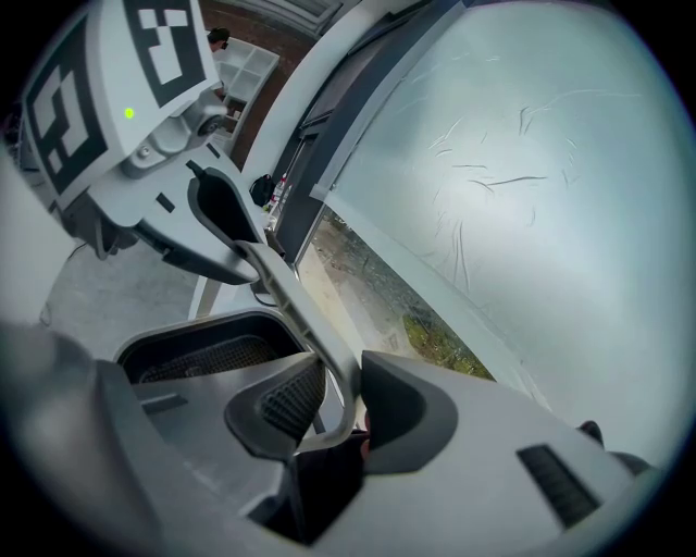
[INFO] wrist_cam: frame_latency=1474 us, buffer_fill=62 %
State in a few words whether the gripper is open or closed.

Mostly closed

What's the distance from my viewpoint to the handle at column 286, row 293? Round it.

10 centimeters

Work out how far the spot at pixel column 313, row 124 is from the spot at pixel column 378, row 380. Round it.

116 centimeters

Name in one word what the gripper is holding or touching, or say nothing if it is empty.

Handle

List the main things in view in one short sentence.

There are gripper jaws, a curved grey handle, a second device with black-and-white markers, a large frosted panel, a white shelf and part of a person.

Range to the spot at pixel column 444, row 232? Round it.

24 centimeters

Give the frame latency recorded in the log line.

1474 us

Which is nearer to us in this shot, the spot at pixel column 364, row 144 or the spot at pixel column 297, row 250?

the spot at pixel column 364, row 144

